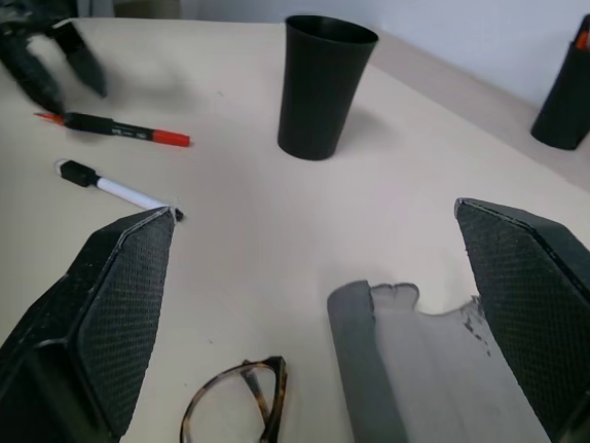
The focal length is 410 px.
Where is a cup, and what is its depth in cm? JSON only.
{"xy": [323, 87], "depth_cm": 34.0}
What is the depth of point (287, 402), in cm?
19.6
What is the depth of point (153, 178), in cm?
32.7
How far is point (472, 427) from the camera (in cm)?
19.7
